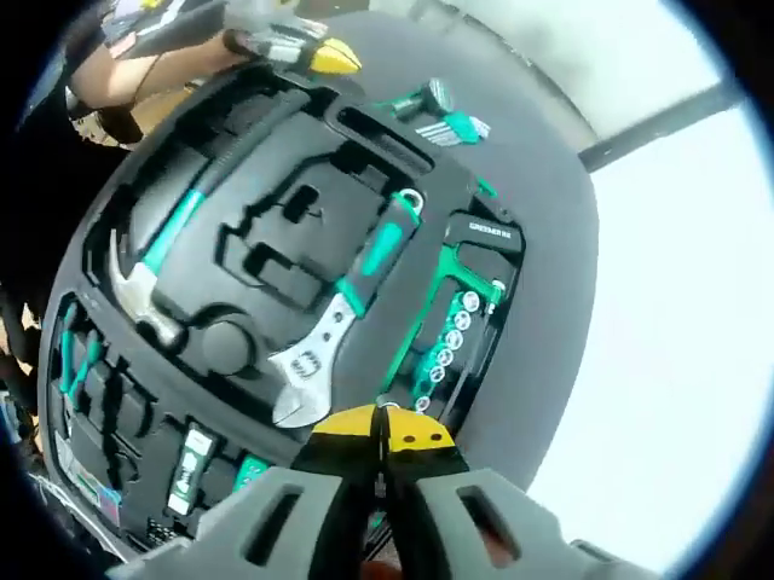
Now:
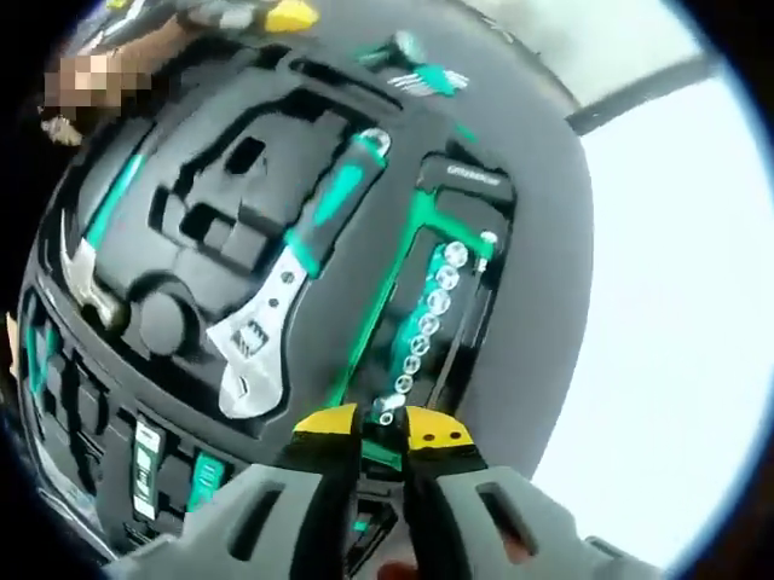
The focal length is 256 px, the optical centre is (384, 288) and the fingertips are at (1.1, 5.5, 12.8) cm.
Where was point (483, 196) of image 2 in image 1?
[496, 248]
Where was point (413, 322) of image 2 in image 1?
[432, 355]
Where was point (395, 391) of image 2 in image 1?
[415, 408]
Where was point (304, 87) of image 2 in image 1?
[351, 142]
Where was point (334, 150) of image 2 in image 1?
[378, 207]
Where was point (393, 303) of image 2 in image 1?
[419, 340]
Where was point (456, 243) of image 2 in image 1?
[471, 292]
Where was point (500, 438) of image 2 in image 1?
[497, 451]
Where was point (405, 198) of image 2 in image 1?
[434, 253]
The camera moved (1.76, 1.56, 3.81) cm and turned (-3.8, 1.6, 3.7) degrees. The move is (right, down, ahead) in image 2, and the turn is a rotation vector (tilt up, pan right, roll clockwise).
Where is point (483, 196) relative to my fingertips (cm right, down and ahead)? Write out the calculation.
In image 1: (496, 248)
Lens distortion: too large to triangulate
Depth by eye ≈ 18.7 cm
Right of the camera ≈ 8.0 cm
Down from the camera ≈ -7.5 cm
From the fingertips = (right, down, depth) − fingertips = (8.0, -7.5, 18.7) − (1.1, 5.5, 12.8) = (6.9, -13.0, 5.9) cm
Would closing now pinch that exact spot? no
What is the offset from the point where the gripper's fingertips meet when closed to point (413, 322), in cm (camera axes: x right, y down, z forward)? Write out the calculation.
In image 1: (432, 355)
Lens distortion: too large to triangulate
Depth by eye ≈ 15.5 cm
Right of the camera = (x − centre x) × depth ÷ focal length = (413 − 384) × 15.5 ÷ 256 = 1.8 cm
Down from the camera = (y − centre y) × depth ÷ focal length = (322 − 288) × 15.5 ÷ 256 = 2.1 cm
From the fingertips = (right, down, depth) − fingertips = (1.8, 2.1, 15.5) − (1.1, 5.5, 12.8) = (0.7, -3.4, 2.7) cm
Would closing now pinch that exact spot? no
